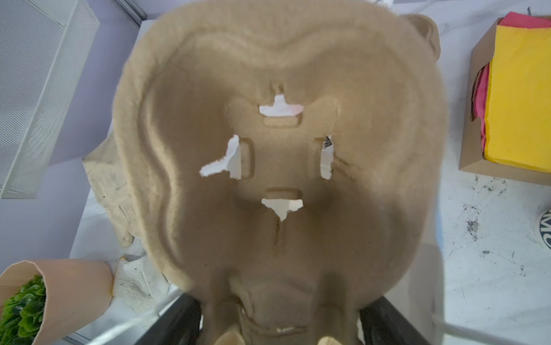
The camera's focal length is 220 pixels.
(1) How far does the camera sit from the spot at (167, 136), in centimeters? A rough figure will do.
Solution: About 7 cm.
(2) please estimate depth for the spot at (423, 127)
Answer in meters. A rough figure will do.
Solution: About 0.06 m.
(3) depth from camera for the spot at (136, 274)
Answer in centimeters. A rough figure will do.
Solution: About 39 cm.
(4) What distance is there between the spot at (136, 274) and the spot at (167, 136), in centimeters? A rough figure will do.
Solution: About 42 cm.
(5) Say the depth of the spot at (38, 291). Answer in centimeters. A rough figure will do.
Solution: About 35 cm.
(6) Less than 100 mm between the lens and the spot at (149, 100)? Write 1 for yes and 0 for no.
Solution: 1
